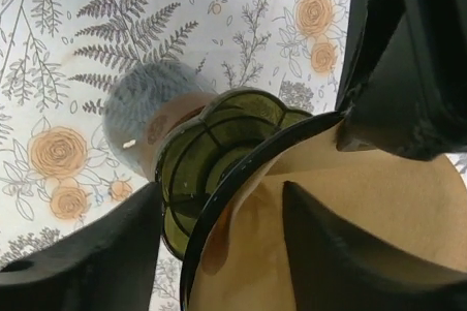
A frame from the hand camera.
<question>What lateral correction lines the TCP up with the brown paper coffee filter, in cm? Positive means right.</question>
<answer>7</answer>
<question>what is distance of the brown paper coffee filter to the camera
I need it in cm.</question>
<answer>14</answer>
